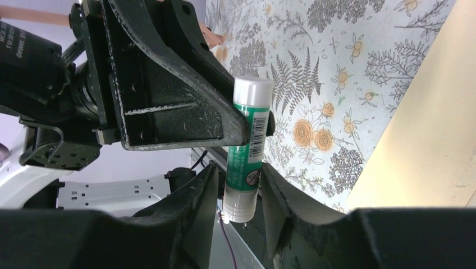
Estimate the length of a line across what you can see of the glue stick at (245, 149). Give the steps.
Real span ~ 1.8 cm
Edge pixels: (229, 148), (263, 151)
Span in the image = sqrt((263 - 229)**2 + (151 - 148)**2) = 34 px
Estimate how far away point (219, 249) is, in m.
0.663
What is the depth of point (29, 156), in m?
0.242
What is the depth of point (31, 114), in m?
0.200
